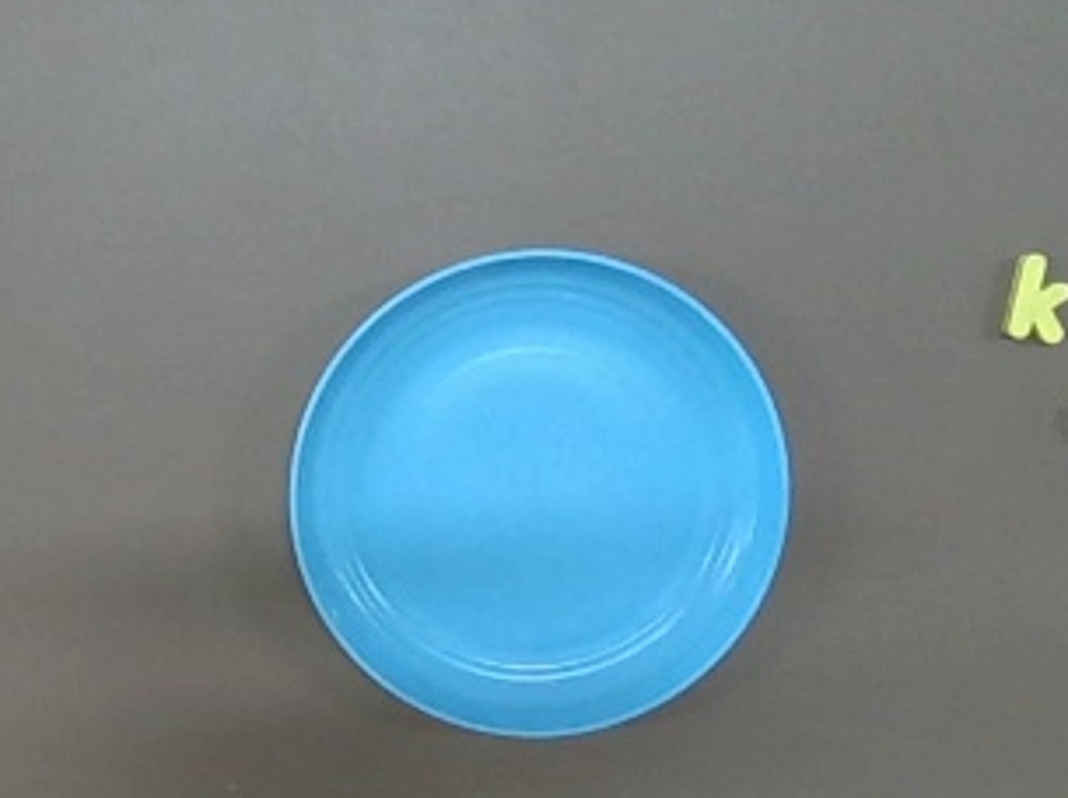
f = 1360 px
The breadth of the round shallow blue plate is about 7.7 inches.
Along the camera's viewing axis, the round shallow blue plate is 21.9 inches out.
